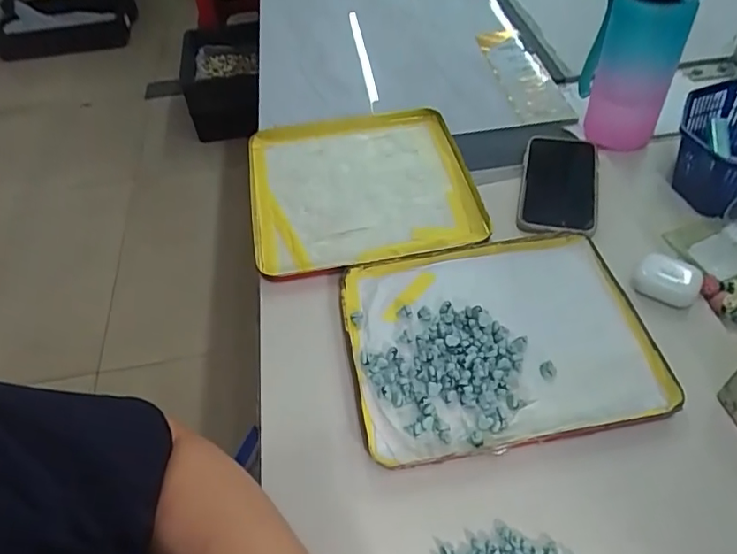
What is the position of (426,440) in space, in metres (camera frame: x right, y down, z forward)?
(0.044, 0.125, 0.420)

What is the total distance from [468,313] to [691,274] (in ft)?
0.680

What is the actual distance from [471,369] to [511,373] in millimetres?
33

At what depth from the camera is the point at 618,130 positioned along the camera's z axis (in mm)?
668

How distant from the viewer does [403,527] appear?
383 millimetres

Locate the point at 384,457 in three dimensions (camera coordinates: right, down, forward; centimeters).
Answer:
(1.2, 13.5, 41.2)

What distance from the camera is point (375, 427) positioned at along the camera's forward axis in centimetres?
43.1

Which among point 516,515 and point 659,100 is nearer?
point 516,515

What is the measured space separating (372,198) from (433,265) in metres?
0.141

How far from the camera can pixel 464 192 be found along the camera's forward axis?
23.98 inches

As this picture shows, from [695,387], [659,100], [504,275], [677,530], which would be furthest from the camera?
[659,100]

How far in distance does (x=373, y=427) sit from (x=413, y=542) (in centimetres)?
8.8

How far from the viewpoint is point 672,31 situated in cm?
57.7

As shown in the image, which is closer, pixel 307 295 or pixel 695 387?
pixel 695 387

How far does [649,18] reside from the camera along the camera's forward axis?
1.903ft

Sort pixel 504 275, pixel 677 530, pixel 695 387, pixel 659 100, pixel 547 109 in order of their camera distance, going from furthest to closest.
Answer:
pixel 547 109, pixel 659 100, pixel 504 275, pixel 695 387, pixel 677 530

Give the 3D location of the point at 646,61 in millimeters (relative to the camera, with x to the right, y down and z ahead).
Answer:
(312, -241, 617)

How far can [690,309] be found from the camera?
49.2 centimetres

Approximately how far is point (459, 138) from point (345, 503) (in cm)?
48.6

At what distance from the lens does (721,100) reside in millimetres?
619

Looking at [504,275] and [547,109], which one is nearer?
[504,275]

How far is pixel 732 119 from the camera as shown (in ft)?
2.079

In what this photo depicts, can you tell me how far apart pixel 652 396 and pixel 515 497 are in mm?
139
